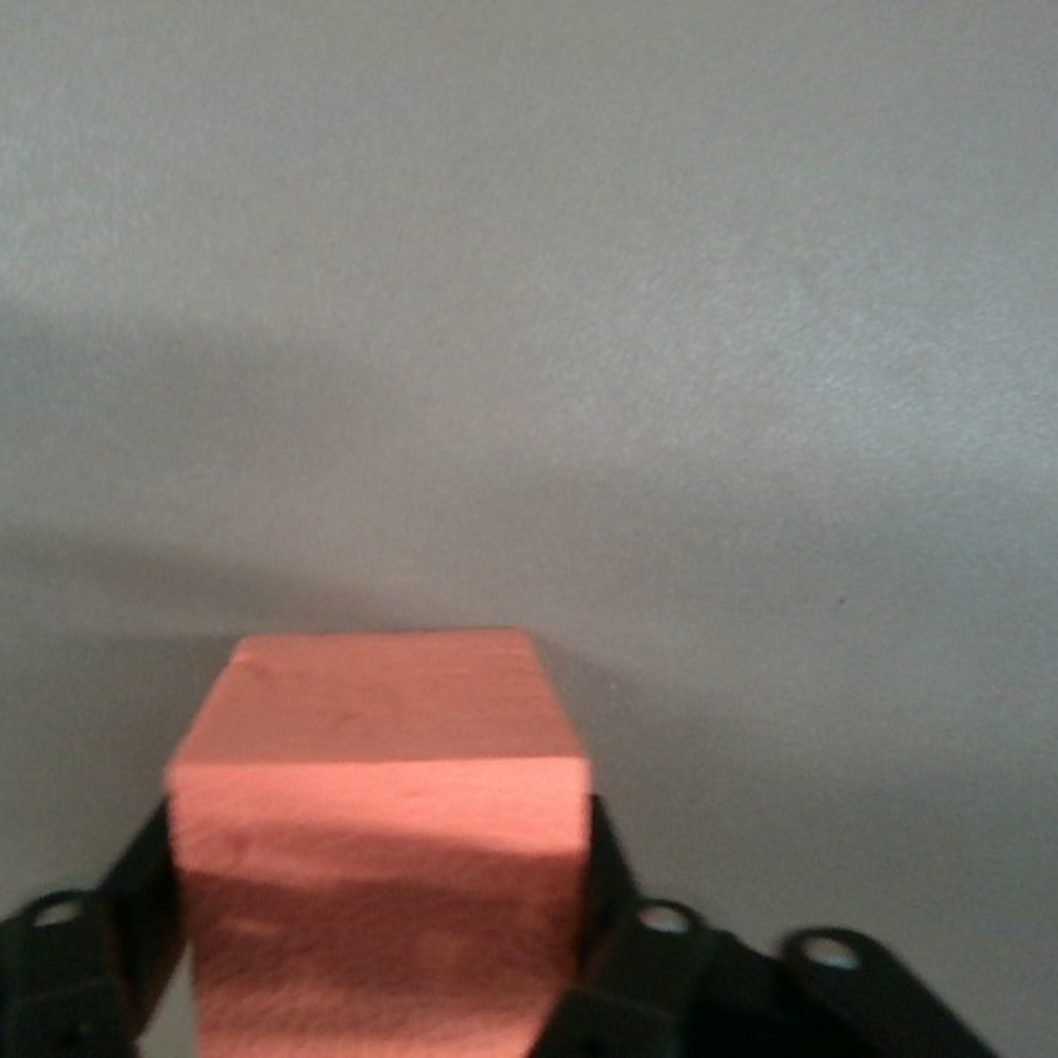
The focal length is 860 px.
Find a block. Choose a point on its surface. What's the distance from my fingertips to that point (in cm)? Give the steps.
Where the fingertips would meet: at (385, 861), depth ~ 16.4 cm
Block: at (380, 787), depth ~ 12.0 cm
Forward = object depth - fingertip depth = 12.0 - 16.4 = -4.4 cm
Right of the fingertips ~ 0.2 cm
Down from the fingertips ~ -2.7 cm
Straight-line distance = sqrt(forward**2 + right**2 + down**2) = sqrt((-4.4)**2 + 0.2**2 + (-2.7)**2) = 5.2 cm
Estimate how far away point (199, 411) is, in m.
0.17
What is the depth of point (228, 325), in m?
0.16
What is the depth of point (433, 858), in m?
0.12
